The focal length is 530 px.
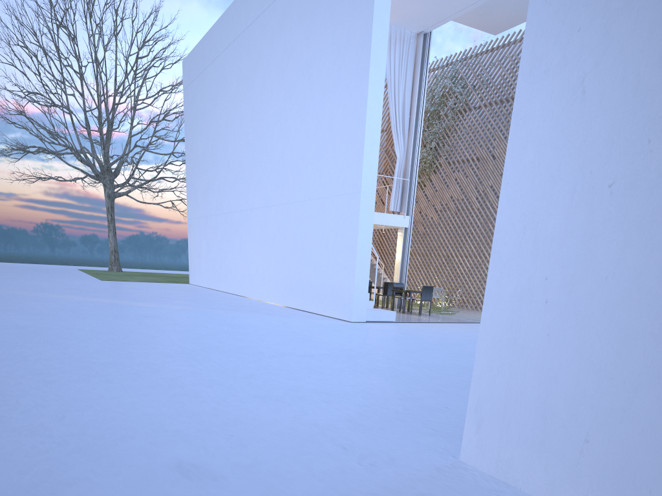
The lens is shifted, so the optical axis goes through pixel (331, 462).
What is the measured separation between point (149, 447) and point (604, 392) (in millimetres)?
1423

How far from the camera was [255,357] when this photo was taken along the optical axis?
3.66 metres

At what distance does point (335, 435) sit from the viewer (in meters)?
2.10

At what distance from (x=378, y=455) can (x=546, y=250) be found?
32.6 inches

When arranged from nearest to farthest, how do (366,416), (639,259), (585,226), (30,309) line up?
(639,259), (585,226), (366,416), (30,309)

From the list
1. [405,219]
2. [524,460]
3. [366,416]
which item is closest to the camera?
[524,460]

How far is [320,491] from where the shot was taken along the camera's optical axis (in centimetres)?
157

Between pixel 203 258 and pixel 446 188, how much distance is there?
506 centimetres

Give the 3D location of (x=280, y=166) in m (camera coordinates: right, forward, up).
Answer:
(-0.70, 7.46, 4.14)

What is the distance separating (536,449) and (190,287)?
36.2ft

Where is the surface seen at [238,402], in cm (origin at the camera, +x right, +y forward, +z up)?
(-43, 249, 28)

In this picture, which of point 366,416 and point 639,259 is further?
point 366,416

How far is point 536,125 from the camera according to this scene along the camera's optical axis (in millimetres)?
1472

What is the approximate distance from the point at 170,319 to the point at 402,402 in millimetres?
3660

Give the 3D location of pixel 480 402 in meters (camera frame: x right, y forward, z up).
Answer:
(0.50, 1.79, 0.20)

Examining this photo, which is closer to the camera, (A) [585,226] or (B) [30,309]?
(A) [585,226]

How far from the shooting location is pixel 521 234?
1.56 meters

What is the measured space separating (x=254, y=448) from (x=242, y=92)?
8.75 metres

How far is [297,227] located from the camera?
7216 mm

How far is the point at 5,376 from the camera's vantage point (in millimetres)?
2699

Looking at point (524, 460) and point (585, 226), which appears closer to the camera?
point (585, 226)

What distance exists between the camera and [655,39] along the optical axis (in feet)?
3.88

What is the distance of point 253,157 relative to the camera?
8264 millimetres
